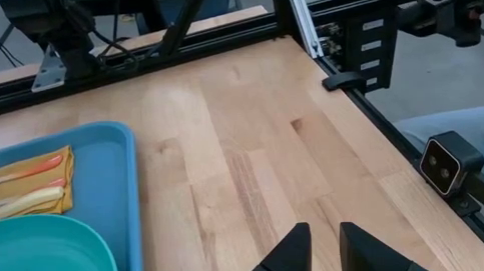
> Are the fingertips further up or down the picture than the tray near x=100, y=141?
down
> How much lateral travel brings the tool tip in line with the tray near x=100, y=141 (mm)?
left 270 millimeters
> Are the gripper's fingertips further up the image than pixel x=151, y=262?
yes
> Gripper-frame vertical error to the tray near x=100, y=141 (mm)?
down 49 millimeters
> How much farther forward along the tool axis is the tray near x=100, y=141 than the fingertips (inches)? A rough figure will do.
13 inches
